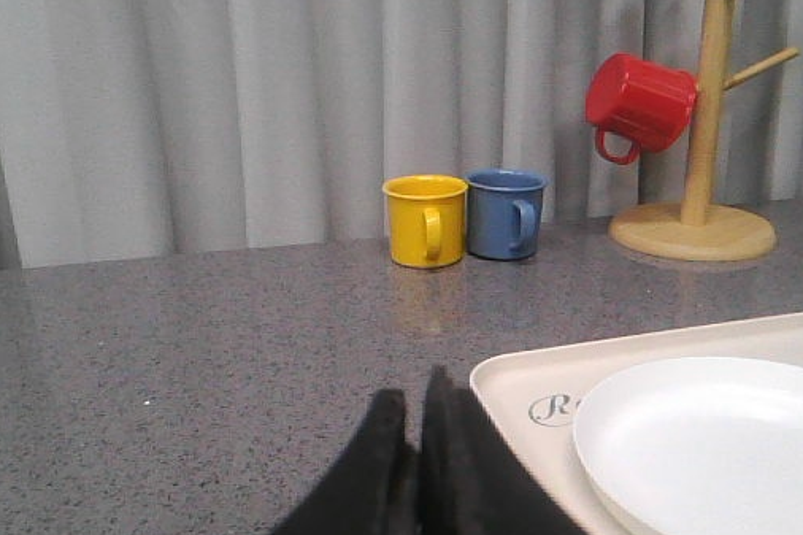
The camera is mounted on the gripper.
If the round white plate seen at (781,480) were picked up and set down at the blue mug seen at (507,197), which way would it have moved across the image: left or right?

Left

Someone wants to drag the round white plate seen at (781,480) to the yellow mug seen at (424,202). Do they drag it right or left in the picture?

Left

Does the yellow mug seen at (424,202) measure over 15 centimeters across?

No

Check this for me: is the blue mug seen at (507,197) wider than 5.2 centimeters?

Yes

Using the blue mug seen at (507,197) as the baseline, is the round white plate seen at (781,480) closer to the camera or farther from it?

Closer

